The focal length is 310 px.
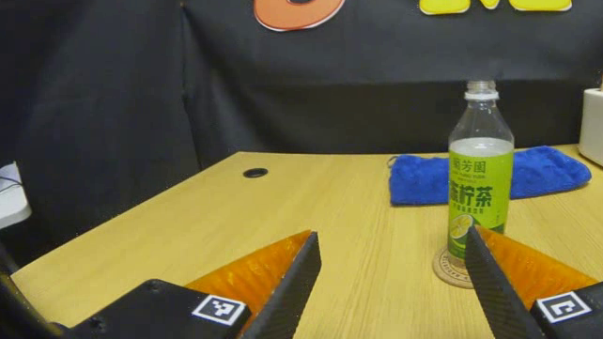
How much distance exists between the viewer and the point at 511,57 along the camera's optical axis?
17.78 inches

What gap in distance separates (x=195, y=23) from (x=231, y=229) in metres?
0.696

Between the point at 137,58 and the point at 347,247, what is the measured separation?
0.761 m

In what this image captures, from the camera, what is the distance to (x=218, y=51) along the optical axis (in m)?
0.754

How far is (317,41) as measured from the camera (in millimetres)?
632

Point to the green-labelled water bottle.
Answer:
(480,172)

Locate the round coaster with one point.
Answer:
(447, 269)

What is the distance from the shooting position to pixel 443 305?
21.5cm

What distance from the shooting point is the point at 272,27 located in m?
0.677

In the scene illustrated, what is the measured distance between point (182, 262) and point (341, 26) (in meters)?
0.601

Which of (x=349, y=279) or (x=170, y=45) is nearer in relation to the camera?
(x=349, y=279)

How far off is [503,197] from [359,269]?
0.163 metres

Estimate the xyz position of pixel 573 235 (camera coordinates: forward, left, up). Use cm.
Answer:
(23.3, -29.3, -10.8)

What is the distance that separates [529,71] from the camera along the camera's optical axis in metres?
0.442

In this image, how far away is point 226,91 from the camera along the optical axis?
0.792 meters

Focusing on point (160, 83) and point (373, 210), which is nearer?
point (373, 210)

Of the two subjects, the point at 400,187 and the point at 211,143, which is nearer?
the point at 400,187

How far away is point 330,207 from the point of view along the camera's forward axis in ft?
1.455

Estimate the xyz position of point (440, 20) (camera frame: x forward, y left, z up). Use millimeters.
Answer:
(495, -273, 348)
